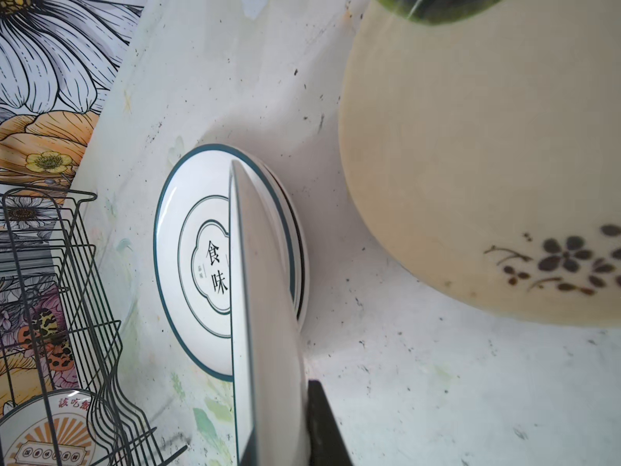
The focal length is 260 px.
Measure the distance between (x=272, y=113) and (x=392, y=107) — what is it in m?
0.11

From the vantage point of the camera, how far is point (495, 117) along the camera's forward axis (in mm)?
112

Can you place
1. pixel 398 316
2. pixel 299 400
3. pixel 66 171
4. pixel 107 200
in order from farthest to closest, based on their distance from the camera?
pixel 66 171 > pixel 107 200 > pixel 398 316 > pixel 299 400

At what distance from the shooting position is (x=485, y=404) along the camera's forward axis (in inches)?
5.44

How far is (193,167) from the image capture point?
21.9 centimetres

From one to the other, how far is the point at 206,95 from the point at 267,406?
266 mm

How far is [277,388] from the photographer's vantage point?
0.197 ft

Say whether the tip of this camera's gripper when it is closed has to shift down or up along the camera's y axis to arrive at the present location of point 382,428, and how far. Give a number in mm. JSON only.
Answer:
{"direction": "down", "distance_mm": 65}

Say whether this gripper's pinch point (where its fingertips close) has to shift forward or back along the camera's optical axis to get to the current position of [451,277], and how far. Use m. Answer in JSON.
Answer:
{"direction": "forward", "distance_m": 0.019}

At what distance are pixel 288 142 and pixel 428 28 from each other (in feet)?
0.35

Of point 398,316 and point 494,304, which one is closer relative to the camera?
point 494,304

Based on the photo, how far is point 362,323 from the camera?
17.3 cm

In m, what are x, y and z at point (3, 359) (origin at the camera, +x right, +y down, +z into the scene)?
(-0.677, 0.258, 0.514)

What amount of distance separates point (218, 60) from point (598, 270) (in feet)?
0.92

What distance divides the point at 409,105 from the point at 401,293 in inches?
3.75

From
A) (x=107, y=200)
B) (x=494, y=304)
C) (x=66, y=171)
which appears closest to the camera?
(x=494, y=304)

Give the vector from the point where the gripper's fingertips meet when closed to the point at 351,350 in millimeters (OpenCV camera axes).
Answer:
(34, 21, 87)

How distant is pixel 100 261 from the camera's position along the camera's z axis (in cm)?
42.2

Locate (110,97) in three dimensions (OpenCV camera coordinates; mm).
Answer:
(-288, -181, 365)

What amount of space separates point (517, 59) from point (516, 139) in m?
0.03

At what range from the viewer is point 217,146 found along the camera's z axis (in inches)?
7.75

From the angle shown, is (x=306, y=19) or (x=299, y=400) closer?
(x=299, y=400)

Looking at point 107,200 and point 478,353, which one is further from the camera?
point 107,200

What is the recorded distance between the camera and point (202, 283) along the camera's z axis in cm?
23.7

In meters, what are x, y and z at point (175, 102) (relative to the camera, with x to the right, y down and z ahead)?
(-0.147, -0.131, 0.279)

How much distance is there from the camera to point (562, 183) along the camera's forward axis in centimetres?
10.2

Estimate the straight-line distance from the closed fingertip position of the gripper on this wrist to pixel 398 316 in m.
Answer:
0.09
